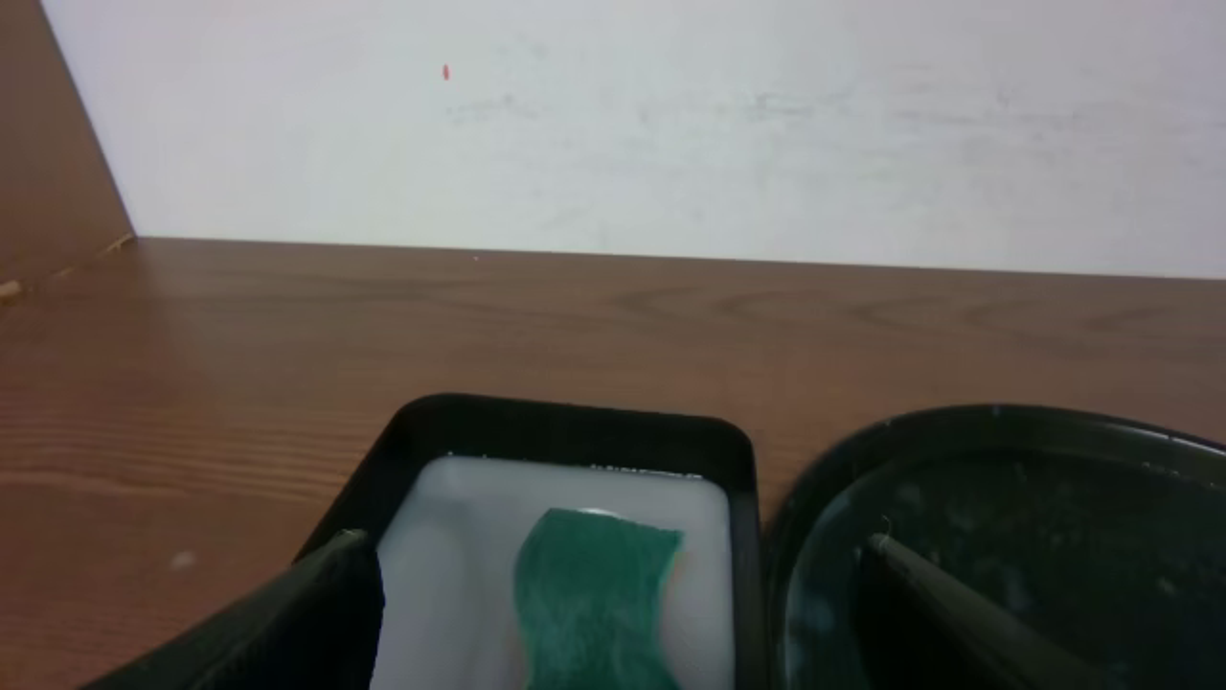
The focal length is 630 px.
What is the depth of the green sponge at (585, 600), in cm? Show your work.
True size ≈ 5.6 cm
Edge pixels: (515, 599), (659, 602)
Apparent size = √((659 - 515)² + (602 - 599)²) = 144 px
Depth = focal length · true size / apparent size = 630 · 5.6 / 144 = 24.5 cm
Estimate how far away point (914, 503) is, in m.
0.324
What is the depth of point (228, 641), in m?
0.062
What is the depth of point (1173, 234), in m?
0.566
